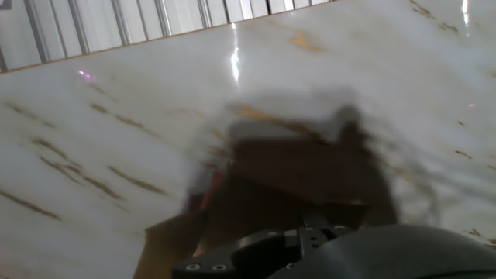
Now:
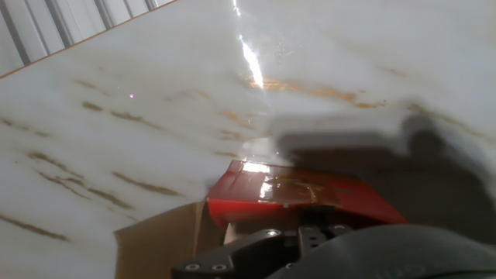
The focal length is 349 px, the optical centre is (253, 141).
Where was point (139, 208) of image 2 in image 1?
[127, 199]
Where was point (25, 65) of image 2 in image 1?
[42, 62]
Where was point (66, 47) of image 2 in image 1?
[83, 53]
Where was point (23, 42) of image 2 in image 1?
[44, 42]
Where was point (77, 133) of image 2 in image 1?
[81, 129]
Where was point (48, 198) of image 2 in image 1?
[46, 181]
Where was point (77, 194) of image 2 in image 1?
[73, 180]
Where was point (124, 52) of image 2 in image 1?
[135, 67]
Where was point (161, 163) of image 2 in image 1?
[152, 164]
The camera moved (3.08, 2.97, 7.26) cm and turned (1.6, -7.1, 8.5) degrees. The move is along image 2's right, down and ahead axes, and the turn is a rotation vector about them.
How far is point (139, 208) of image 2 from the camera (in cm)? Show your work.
Match in image 1: (127, 199)
Lens distortion: small
Without the rotation = (127, 199) rotated by (-1.6, 7.1, -8.5) degrees = (184, 221)
Shift in x = 184 − 139 = 45 px
Pixels from centre = 184 − 253 = -69 px
Depth = (focal length × move right − pixels from centre × move ahead) / shift = (349 × 3.08 − (-69) × 7.26) / 45 = (1074.92 − (-500.94)) / 45 = 1575.86 / 45 = 35.0 cm
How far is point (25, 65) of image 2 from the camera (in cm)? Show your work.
Match in image 1: (42, 62)
Lens distortion: small
Without the rotation = (42, 62) rotated by (-1.6, 7.1, -8.5) degrees = (90, 104)
Shift in x = 90 − 25 = 65 px
Pixels from centre = 90 − 253 = -163 px
Depth = (focal length × move right − pixels from centre × move ahead) / shift = (349 × 3.08 − (-163) × 7.26) / 65 = (1074.92 − (-1183.38)) / 65 = 2258.3 / 65 = 34.7 cm
